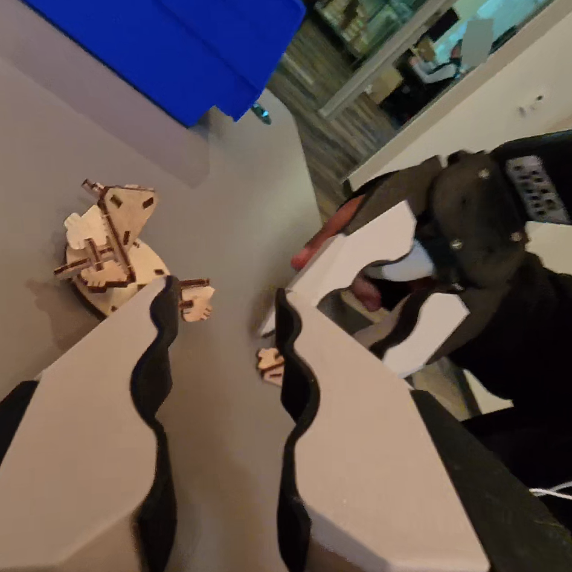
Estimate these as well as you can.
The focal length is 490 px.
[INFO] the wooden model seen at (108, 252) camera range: 168 millimetres
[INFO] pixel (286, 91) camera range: 3631 millimetres
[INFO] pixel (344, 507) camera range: 69 millimetres
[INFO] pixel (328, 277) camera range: 245 millimetres
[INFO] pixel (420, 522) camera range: 68 millimetres
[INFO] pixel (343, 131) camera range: 4205 millimetres
